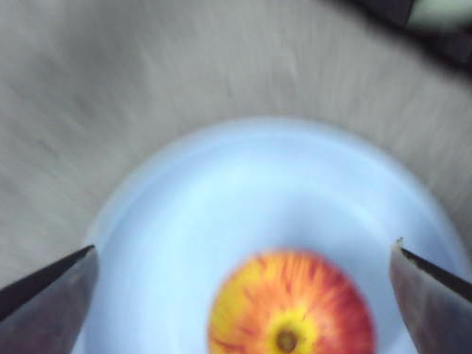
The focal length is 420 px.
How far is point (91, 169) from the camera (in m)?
0.265
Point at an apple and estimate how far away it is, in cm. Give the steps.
Location: (289, 315)
Edge pixels: (209, 325), (372, 325)
Apparent size = 372 - 209 = 163 px
True size ~ 6.7 cm
Distance = focal length * true size / apparent size = 420 * 6.7 / 163 = 17.3 cm
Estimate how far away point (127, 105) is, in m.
0.277
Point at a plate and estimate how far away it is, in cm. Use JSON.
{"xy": [240, 188], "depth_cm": 24.9}
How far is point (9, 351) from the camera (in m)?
0.086
